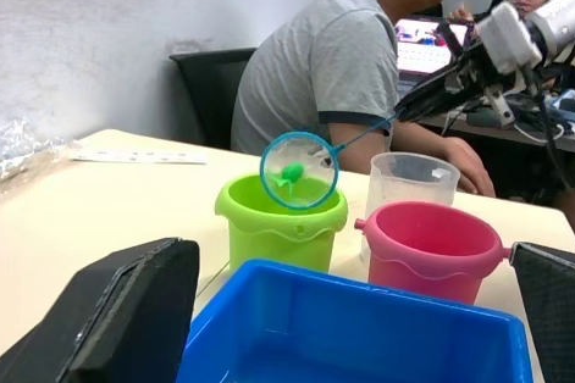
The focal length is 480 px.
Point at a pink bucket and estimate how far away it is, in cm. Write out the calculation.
Pixel: (421, 264)
Edge pixels: (364, 235), (499, 264)
Size in pixels = √((499 − 364)² + (264 − 235)²) = 138 px
Physical size ≈ 11.4 cm
Distance = focal length × physical size ÷ size in pixels = 480 × 11.4 ÷ 138 = 39.7 cm
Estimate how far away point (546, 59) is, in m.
0.407
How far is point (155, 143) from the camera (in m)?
0.842
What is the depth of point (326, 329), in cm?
35.2
